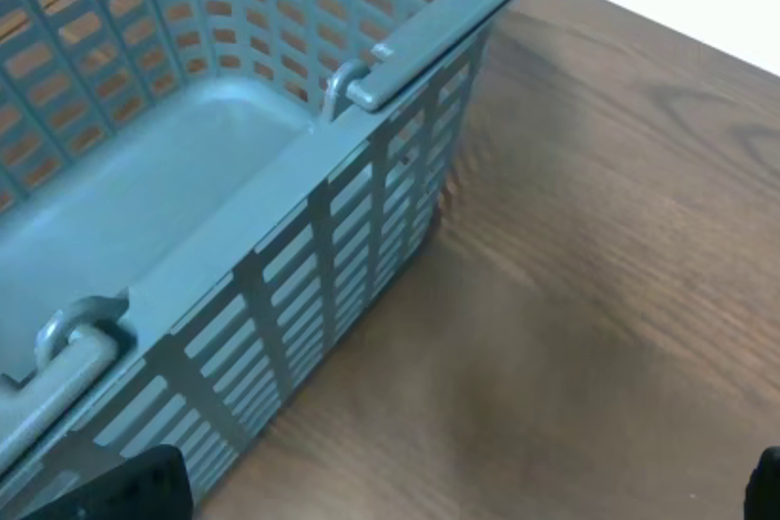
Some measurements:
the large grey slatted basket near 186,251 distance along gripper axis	74 mm
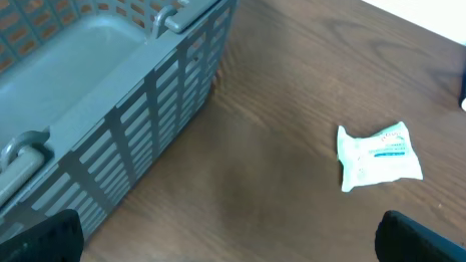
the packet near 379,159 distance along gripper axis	290 mm
